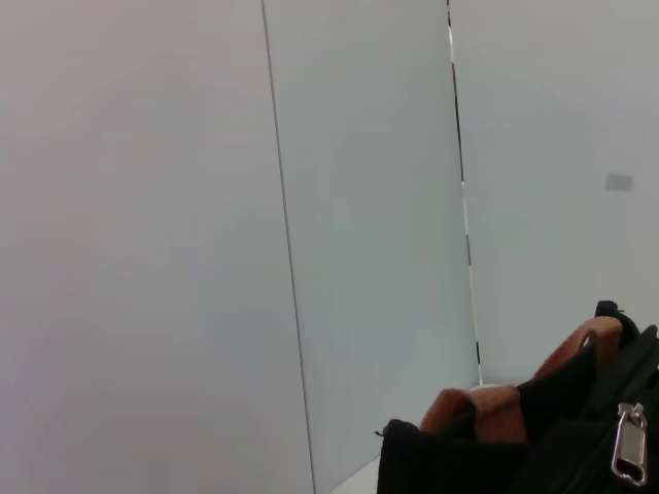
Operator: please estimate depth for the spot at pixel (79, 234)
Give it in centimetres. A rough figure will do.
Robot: 43 centimetres
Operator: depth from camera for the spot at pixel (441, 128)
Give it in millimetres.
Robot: 809 millimetres
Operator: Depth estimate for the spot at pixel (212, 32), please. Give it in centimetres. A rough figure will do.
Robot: 52 centimetres
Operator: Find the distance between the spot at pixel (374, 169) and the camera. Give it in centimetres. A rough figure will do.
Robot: 69 centimetres
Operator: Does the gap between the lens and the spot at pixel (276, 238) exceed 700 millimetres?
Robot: no
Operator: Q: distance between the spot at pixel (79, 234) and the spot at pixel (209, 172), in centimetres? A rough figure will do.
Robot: 12 centimetres
